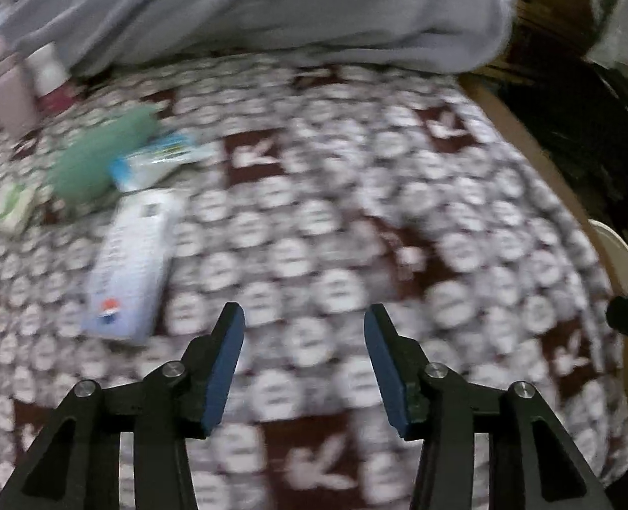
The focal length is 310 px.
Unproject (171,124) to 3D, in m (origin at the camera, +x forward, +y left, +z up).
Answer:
(0.270, 0.144, 0.131)

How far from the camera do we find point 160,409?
6.2 centimetres

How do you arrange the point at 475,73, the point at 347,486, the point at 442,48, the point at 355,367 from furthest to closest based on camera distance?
the point at 475,73, the point at 442,48, the point at 355,367, the point at 347,486

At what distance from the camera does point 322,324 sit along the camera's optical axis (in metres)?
0.174

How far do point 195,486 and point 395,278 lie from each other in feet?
0.544

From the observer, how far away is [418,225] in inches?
8.15

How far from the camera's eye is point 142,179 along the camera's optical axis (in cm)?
20.3

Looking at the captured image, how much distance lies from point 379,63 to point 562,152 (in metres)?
1.212

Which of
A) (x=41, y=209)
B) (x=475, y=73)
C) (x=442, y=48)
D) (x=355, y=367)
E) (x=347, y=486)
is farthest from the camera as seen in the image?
(x=475, y=73)

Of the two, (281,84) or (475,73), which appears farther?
(475,73)

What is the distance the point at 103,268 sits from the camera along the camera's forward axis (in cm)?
17.5

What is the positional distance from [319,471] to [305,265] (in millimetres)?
123

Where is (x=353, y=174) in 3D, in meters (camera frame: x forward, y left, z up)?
(0.213, -0.028, 0.057)

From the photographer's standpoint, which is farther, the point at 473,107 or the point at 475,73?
the point at 475,73

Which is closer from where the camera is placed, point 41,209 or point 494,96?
point 41,209

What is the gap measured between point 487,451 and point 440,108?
28.4 cm

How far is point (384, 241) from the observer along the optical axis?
0.189m

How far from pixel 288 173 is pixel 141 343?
0.529 ft

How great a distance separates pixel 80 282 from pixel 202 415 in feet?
0.637

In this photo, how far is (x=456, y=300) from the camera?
0.551ft

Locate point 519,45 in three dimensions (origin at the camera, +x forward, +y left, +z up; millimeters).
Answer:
(741, -757, 740)

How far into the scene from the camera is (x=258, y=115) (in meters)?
0.265

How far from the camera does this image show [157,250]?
18.6 cm
